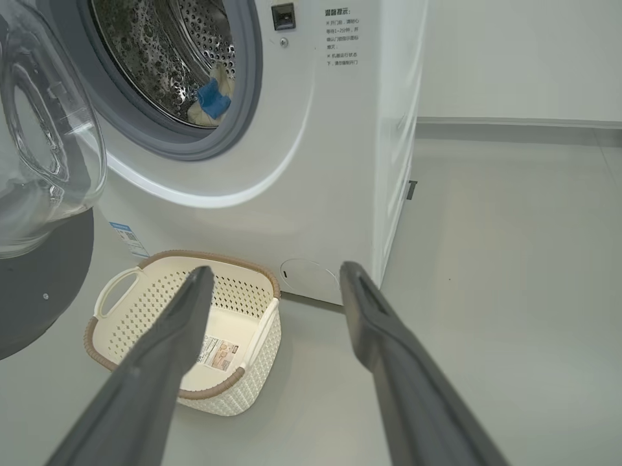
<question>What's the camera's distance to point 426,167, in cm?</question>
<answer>Seen from the camera, point 426,167 lies at a depth of 91.2 cm.</answer>
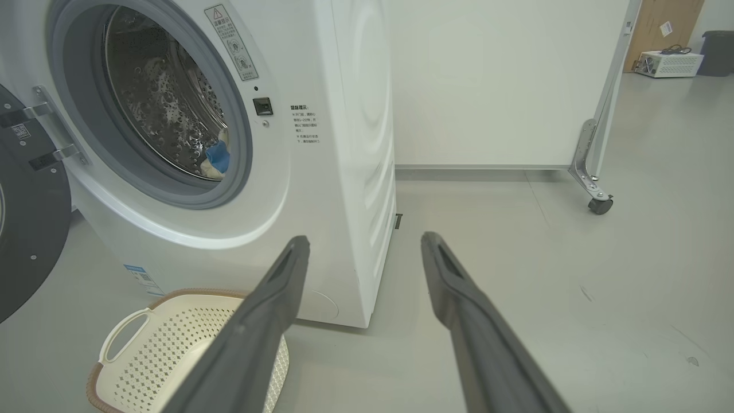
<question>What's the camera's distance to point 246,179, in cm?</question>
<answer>Seen from the camera, point 246,179 lies at a depth of 44.3 cm.</answer>
